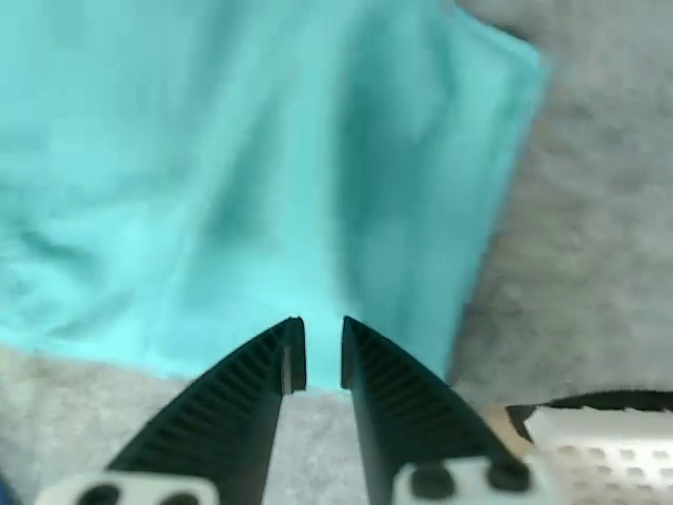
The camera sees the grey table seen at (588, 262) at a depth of 15.3 cm.
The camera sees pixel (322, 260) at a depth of 14.9 cm.
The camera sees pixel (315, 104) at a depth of 13.5 cm.
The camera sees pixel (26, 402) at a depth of 17.9 cm.
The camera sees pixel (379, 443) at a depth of 8.8 cm.
